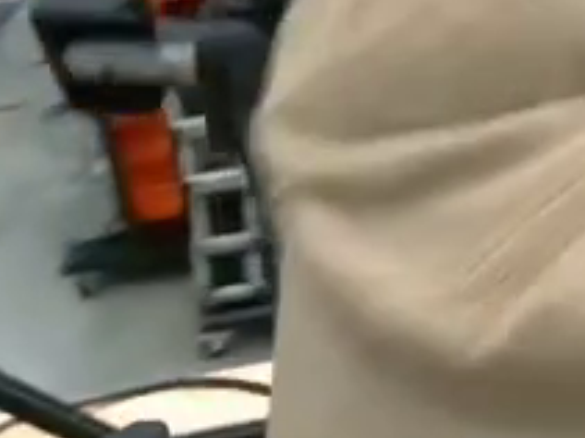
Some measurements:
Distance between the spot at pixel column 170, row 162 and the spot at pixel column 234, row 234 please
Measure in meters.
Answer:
0.46m
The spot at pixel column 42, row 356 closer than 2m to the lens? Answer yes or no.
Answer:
no
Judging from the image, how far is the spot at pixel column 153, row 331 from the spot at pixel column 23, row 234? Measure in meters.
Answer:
1.01m
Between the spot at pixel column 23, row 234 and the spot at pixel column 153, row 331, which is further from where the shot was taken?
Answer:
the spot at pixel column 23, row 234
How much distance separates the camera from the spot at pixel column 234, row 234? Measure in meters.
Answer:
2.42m
